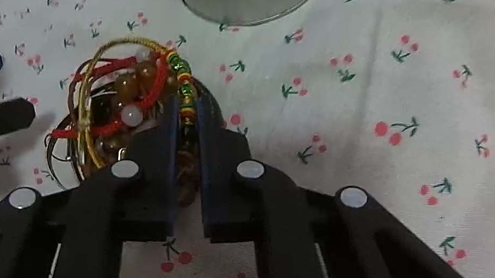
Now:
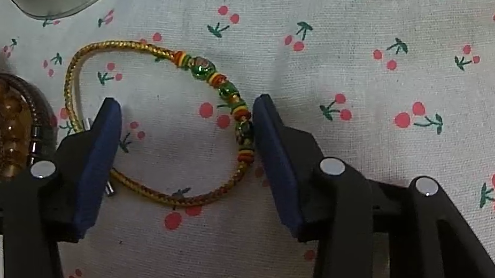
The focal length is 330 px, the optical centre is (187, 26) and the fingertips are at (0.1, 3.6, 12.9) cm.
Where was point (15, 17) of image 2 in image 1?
[182, 14]
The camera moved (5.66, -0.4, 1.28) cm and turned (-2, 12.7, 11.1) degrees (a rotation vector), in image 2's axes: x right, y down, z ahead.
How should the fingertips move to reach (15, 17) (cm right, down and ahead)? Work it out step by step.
Match in image 1: (182, 14)
Lens distortion: too large to triangulate
Depth by eye ~ 18.4 cm
Right of the camera ~ -10.7 cm
Down from the camera ~ -0.5 cm
From the fingertips = (right, down, depth) - fingertips = (-10.7, -0.5, 18.4) - (0.1, 3.6, 12.9) = (-10.8, -4.1, 5.5) cm
Would closing now pinch that exact spot? no
